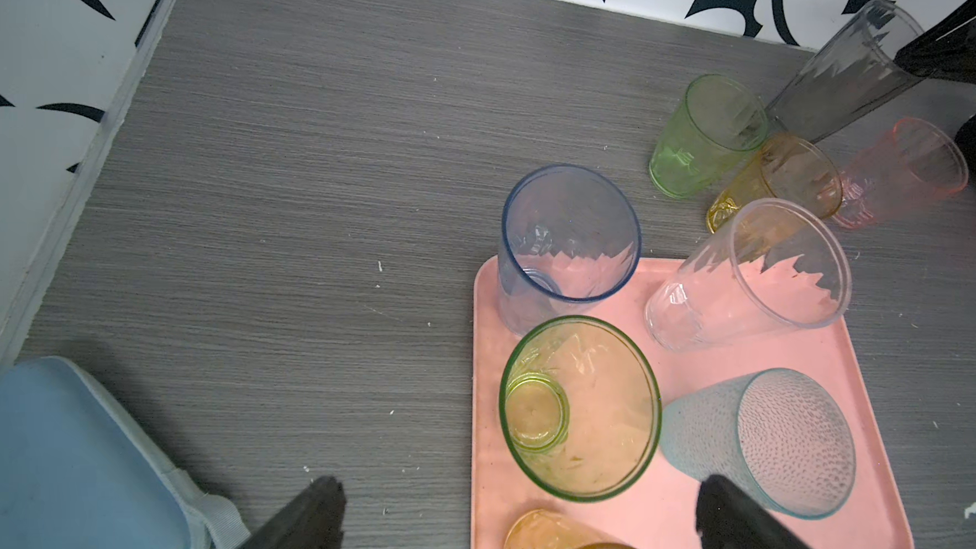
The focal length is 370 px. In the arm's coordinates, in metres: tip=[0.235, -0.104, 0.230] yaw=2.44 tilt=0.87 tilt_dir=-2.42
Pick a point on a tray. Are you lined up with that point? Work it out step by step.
Tray: at (863, 538)
Spot straight below the gripper: (470, 466)
Gap right in the picture ~ 0.345 m
Gap up in the picture ~ -0.060 m
Picture right, in the arm's axes = (cos(yaw), sin(yaw)) = (cos(2.44), sin(2.44)) = (-0.764, 0.645)
Picture up, in the arm's axes = (-sin(yaw), cos(yaw)) = (-0.645, -0.764)
Move = gap right * picture right + gap up * picture up = 0.345 * (-0.764, 0.645) + (-0.060) * (-0.645, -0.764) = (-0.225, 0.268) m
New position = tip + move = (0.235, -0.104) + (-0.225, 0.268) = (0.010, 0.164) m
Distance to move = sqrt((-0.225)**2 + 0.268**2) = 0.350 m
Lined up (within 0.02 m)? 0.350 >= 0.02, so no
